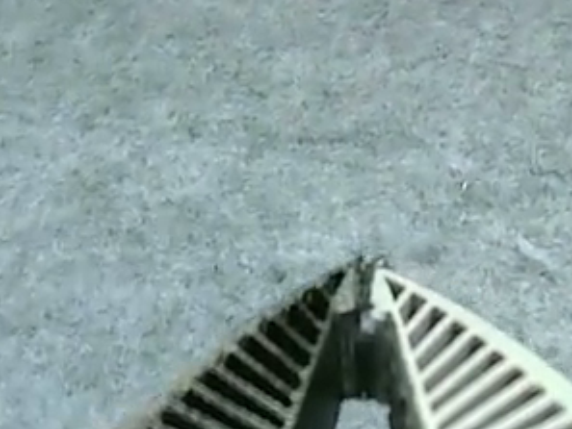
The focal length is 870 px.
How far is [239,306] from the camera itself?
0.738 feet

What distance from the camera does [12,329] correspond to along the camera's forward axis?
246mm

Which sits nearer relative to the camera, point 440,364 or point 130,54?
point 440,364

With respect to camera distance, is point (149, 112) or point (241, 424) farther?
point (149, 112)

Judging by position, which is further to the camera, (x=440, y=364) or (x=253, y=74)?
(x=253, y=74)

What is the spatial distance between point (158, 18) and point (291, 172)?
8.7 cm

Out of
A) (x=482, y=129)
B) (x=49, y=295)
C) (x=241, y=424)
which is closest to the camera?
(x=241, y=424)

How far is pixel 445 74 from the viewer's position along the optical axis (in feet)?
0.791

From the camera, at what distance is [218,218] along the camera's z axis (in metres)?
0.242

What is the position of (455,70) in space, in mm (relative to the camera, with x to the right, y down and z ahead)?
(48, -41, 241)

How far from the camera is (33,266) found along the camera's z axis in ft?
0.835

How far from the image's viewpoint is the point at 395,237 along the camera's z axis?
8.63 inches

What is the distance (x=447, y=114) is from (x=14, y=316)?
5.04 inches

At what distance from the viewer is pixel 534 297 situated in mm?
198

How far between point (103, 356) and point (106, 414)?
0.61 inches

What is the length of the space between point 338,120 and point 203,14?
0.071 meters

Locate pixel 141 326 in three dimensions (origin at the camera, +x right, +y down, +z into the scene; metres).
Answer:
(-0.036, 0.028, 0.232)

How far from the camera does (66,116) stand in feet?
0.928

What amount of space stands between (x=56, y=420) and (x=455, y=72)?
0.137 metres

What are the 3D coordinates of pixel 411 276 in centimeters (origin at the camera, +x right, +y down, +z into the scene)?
(3.1, 1.5, 21.2)

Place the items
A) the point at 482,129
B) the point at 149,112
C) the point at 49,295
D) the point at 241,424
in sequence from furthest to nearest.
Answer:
the point at 149,112 > the point at 49,295 > the point at 482,129 > the point at 241,424

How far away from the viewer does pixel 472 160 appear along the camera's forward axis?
22.3cm

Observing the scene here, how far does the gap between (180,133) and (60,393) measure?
7.9 centimetres
